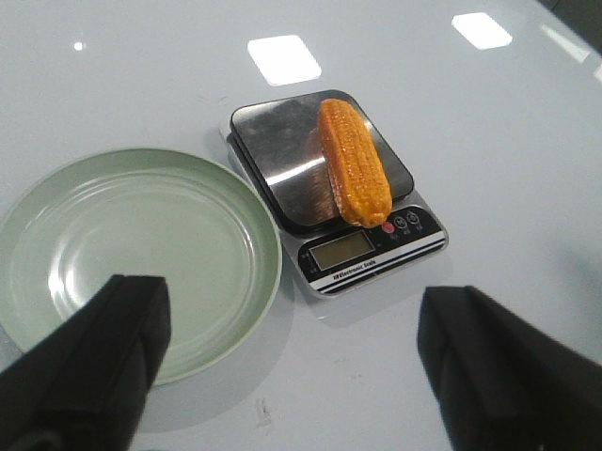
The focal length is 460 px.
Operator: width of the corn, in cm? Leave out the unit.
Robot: 4.2
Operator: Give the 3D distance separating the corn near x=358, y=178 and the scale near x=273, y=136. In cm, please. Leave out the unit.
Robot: 9.9
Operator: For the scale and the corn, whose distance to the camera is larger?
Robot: scale
